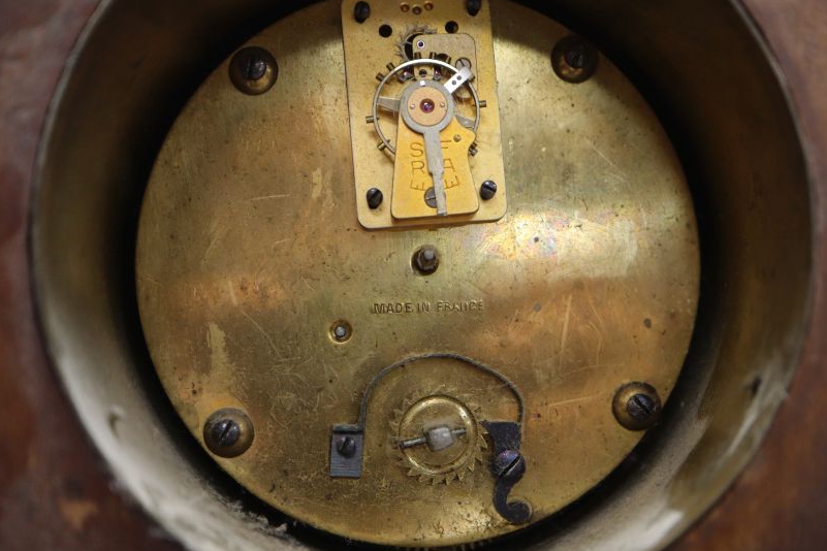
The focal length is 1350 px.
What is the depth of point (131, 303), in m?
0.201
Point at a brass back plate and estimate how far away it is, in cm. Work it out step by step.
Position in the image: (483, 298)
Edges: (140, 286), (694, 286)
Apparent size = 694 − 140 = 554 px
Physical size ≈ 8.2 cm
Distance = focal length × physical size ÷ apparent size = 1350 × 8.2 ÷ 554 = 20.0 cm
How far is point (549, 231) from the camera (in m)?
0.203
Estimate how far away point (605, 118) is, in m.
0.205
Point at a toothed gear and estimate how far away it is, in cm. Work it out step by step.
Position in the image: (438, 440)
Edges: (390, 422), (482, 457)
Apparent size = √((482 − 390)² + (457 − 422)²) = 98 px
Physical size ≈ 1.4 cm
Distance = focal length × physical size ÷ apparent size = 1350 × 1.4 ÷ 98 = 19.3 cm
